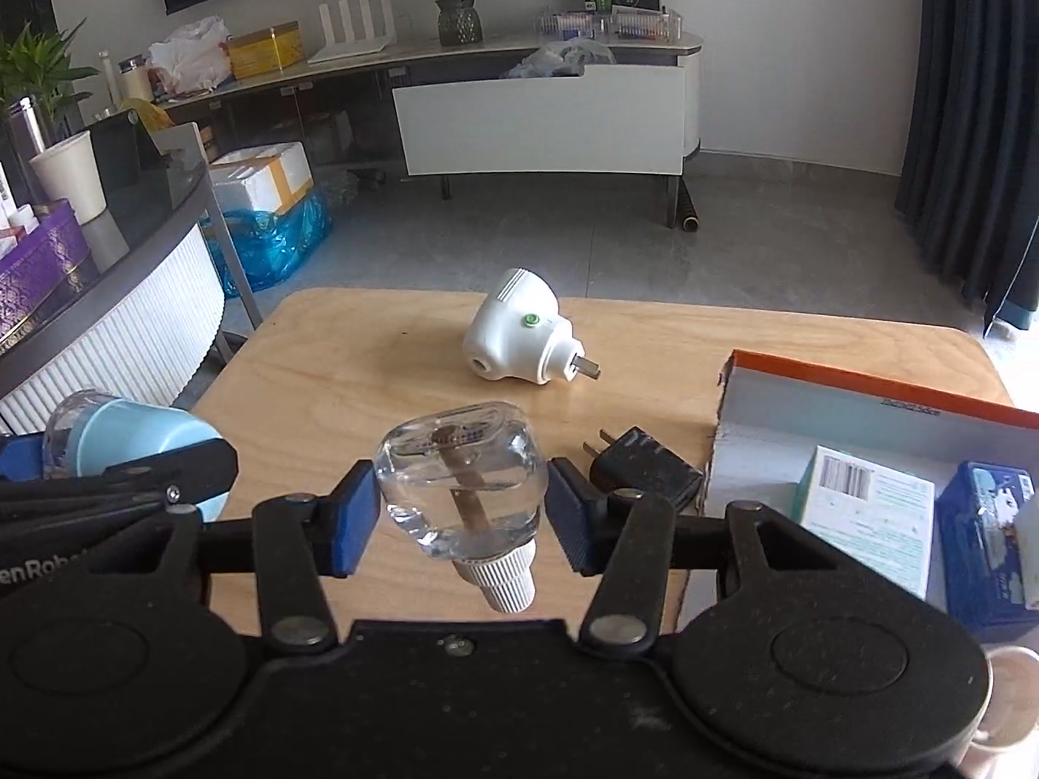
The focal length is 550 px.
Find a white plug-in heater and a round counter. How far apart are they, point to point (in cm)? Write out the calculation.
White plug-in heater: at (516, 338), depth ≈ 29.6 cm
Round counter: at (90, 298), depth ≈ 40.2 cm
Gap in the image plane ≈ 36.0 cm
Depth gap = 40.2 - 29.6 = 10.6 cm
Total distance = √(gap in the image plane² + depth gap²) = √(36.0² + 10.6²) = 37.5 cm
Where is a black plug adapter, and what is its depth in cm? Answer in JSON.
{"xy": [644, 462], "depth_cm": 23.7}
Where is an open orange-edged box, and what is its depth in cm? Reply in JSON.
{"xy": [879, 408], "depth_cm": 21.2}
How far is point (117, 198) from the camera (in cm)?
59.2
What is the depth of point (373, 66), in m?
1.12
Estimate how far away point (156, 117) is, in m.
1.22
